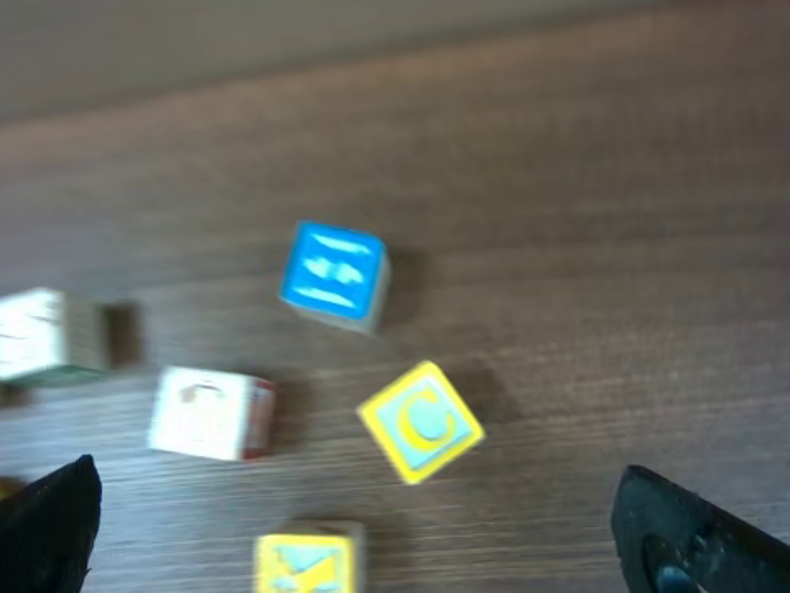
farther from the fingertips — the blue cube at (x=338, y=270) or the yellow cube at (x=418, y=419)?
blue cube

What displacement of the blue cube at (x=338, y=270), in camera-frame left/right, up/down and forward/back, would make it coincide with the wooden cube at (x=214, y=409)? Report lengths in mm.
left 42 / down 48 / back 6

